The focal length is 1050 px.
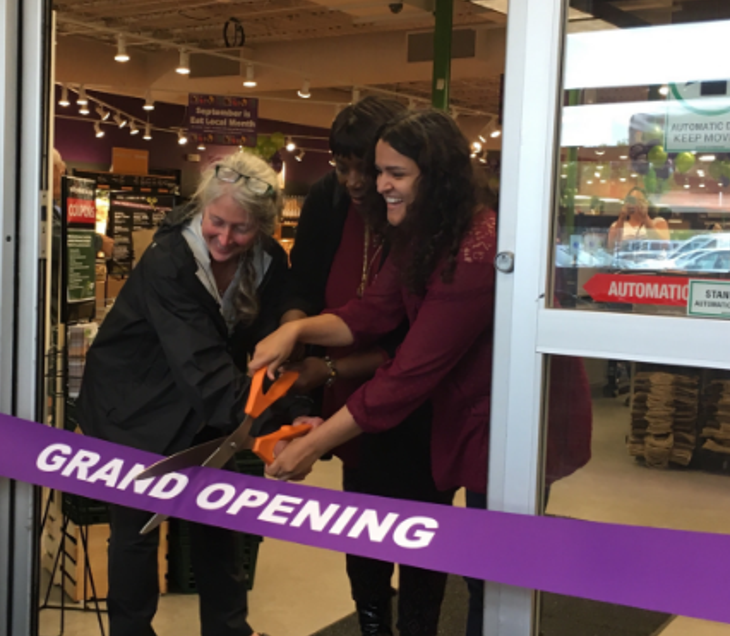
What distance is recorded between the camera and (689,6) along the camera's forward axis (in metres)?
2.12

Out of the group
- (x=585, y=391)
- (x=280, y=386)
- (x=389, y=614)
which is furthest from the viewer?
(x=389, y=614)

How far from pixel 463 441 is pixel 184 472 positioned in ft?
2.37

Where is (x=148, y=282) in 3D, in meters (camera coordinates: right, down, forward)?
(-0.62, -0.10, 2.97)

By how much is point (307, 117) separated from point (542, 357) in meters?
17.0

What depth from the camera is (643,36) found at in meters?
2.16

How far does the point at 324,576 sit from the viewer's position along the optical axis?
14.7 feet

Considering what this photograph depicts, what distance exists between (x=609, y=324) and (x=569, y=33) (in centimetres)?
62

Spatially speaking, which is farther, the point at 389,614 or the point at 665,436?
the point at 389,614

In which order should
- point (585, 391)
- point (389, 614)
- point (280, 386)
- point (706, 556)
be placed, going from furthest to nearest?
point (389, 614) > point (280, 386) > point (585, 391) > point (706, 556)

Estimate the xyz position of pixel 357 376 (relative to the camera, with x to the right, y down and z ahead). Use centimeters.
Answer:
(-2, 17, 314)

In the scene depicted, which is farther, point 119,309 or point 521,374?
point 119,309

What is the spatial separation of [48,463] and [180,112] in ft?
50.9

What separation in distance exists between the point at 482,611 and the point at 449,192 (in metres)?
1.06

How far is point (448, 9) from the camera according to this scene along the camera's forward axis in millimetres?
8976

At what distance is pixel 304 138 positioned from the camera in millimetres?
18765

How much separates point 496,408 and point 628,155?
0.61m

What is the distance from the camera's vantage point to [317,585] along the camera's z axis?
4.38 m

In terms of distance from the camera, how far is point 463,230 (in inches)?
105

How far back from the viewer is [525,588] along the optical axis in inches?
90.2

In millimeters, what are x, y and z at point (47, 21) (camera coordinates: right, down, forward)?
(-906, -845, 2973)

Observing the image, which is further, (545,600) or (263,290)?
(263,290)

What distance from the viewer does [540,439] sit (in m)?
2.27
